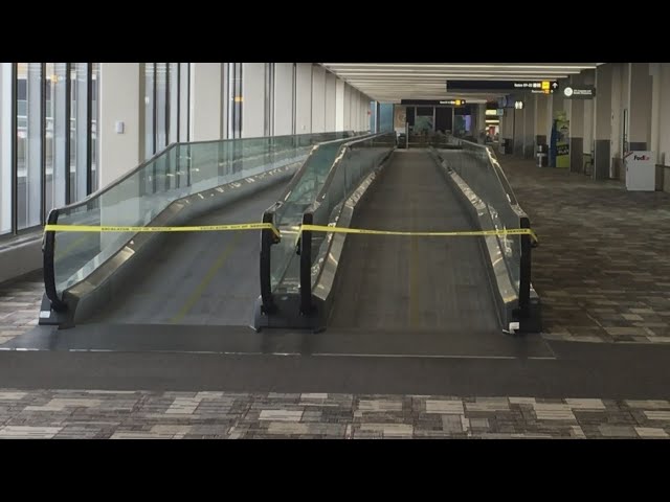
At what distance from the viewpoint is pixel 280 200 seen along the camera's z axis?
920 centimetres

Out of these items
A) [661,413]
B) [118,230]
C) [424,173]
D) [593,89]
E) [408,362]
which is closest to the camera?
[661,413]

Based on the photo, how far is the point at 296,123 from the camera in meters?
36.2

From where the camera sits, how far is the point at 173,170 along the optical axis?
41.4 ft

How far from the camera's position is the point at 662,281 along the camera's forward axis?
35.9 ft

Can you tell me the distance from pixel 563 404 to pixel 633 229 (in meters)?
11.0

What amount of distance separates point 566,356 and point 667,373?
86cm

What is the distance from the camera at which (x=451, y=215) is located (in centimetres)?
1500

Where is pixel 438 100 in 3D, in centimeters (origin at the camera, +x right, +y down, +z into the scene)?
(834, -1215, 7050)

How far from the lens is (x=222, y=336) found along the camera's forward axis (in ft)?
27.0

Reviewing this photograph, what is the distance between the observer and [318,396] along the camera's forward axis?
6273 mm

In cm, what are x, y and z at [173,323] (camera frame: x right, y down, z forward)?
(-165, 74, 890)

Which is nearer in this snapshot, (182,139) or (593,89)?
(182,139)

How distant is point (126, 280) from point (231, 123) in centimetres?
1820

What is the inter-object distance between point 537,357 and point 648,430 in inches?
76.5

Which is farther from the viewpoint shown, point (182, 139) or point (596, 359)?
point (182, 139)

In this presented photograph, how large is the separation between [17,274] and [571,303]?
6856 millimetres

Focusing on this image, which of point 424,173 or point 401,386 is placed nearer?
point 401,386

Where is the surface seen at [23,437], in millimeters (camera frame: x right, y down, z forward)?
(-1883, 1130, 5270)

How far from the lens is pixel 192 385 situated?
6551mm

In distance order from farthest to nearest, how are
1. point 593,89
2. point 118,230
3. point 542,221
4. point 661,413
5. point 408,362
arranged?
point 593,89
point 542,221
point 118,230
point 408,362
point 661,413

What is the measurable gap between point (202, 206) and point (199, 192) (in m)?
0.23

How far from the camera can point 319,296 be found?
8.91 meters
